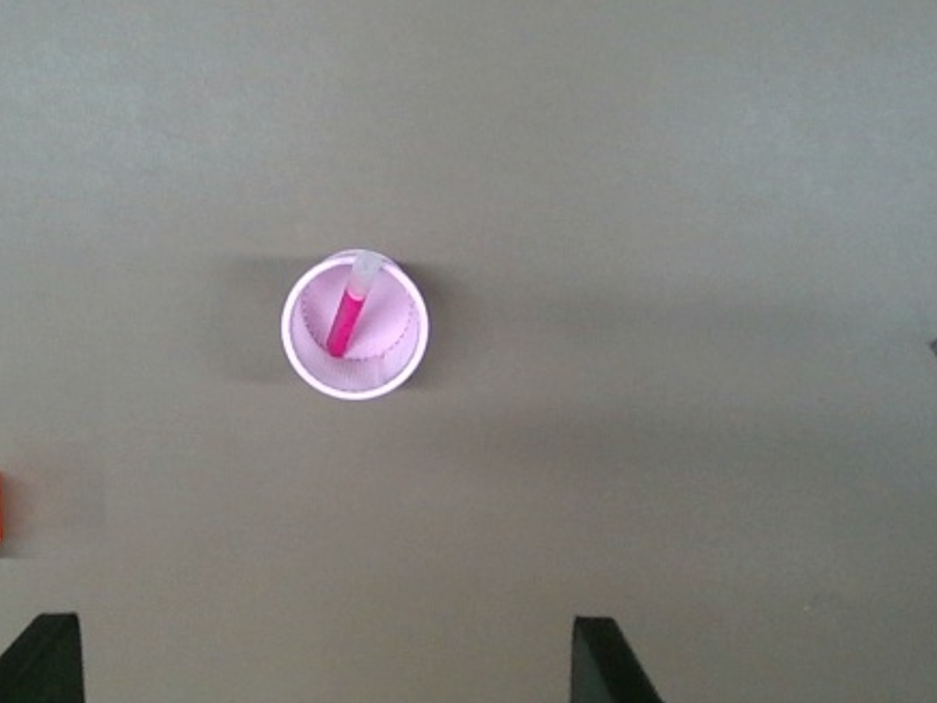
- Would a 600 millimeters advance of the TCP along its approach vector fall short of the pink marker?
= no
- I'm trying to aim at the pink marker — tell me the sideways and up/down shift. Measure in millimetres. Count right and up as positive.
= +1, +84
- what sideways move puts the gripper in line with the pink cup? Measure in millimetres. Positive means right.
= +17
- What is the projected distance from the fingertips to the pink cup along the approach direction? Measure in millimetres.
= 445
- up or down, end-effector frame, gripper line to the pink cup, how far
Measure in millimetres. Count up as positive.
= +37
